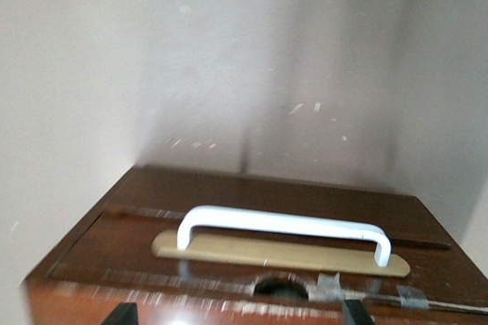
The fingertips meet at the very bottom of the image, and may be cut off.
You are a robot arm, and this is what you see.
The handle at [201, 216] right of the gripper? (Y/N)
N
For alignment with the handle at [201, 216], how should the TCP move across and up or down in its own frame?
Move 3.3 centimetres to the left and 3.0 centimetres up.
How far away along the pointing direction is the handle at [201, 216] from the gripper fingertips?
Looks like 9.8 centimetres.
